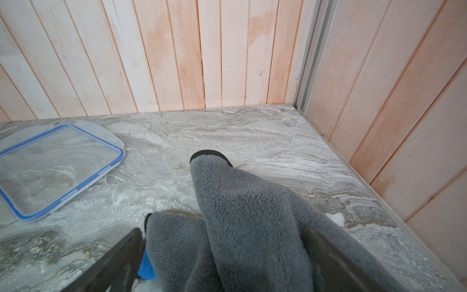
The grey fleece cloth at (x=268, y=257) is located 2.6 cm from the end effector's fingertips.
